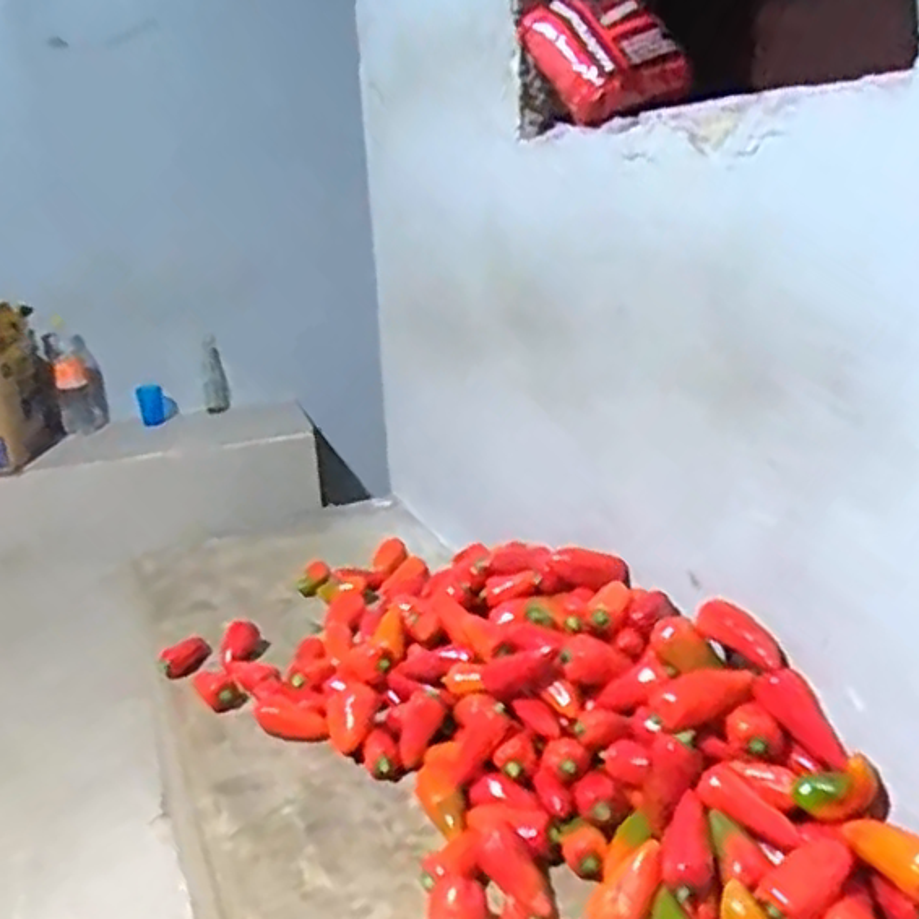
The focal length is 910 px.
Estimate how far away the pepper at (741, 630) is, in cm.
72.7
